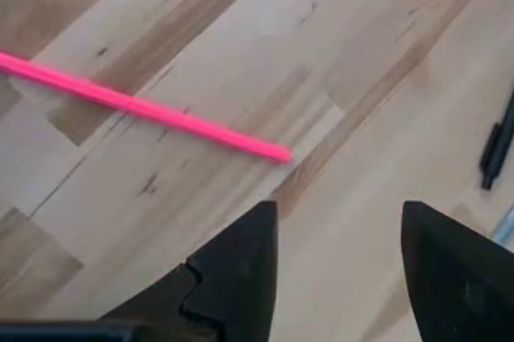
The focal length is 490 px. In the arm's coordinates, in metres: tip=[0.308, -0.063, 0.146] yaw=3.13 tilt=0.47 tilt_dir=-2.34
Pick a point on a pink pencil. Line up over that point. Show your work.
Pink pencil: pixel (119, 100)
Where the gripper would land: (224, 174)
Offset right in the picture ≈ -0.053 m
Offset up in the picture ≈ 0.039 m
Picture right, in the arm's axes = (cos(yaw), sin(yaw)) = (cos(3.13), sin(3.13)) = (-1.000, 0.012)
Picture up, in the arm's axes = (-sin(yaw), cos(yaw)) = (-0.012, -1.000)
Move = offset right * picture right + offset up * picture up = -0.053 * (-1.000, 0.012) + 0.039 * (-0.012, -1.000) = (0.053, -0.040) m
New position = tip + move = (0.308, -0.063) + (0.053, -0.040) = (0.361, -0.103) m
Length of the move = sqrt(0.053^2 + (-0.040)^2) = 0.066 m
Lined up before moving (within 0.02 m)? 0.066 >= 0.02, so no
